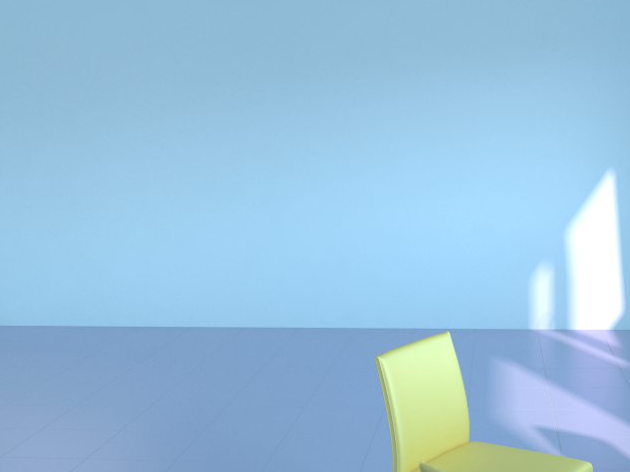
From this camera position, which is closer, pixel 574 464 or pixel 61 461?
pixel 574 464

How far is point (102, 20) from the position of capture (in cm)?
612

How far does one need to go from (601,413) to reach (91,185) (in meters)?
3.81

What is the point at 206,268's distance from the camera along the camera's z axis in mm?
6080

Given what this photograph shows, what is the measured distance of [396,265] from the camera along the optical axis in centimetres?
575

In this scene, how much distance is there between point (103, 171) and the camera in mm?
6178

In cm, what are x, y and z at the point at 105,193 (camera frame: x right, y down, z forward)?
(-143, -29, 620)

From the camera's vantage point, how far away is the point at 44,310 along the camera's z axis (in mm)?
6433

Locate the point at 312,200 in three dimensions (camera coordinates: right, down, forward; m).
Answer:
(-0.01, -0.23, 5.83)

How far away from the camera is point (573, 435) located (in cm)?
366

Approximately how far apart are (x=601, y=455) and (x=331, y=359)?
198 centimetres

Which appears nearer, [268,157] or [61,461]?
[61,461]

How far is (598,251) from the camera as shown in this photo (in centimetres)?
545

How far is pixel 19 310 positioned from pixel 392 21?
333 cm

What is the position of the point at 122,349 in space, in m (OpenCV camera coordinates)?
(-1.21, 0.71, 5.61)

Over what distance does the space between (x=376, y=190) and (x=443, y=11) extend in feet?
3.95

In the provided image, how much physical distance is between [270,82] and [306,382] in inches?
85.3

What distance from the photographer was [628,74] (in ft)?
17.8

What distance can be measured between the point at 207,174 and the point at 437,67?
1669 millimetres

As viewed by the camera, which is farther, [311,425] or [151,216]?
[151,216]

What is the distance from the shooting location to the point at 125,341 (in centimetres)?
583

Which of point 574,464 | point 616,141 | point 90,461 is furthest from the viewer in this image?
point 616,141

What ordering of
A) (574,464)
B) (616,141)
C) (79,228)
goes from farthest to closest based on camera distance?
1. (79,228)
2. (616,141)
3. (574,464)
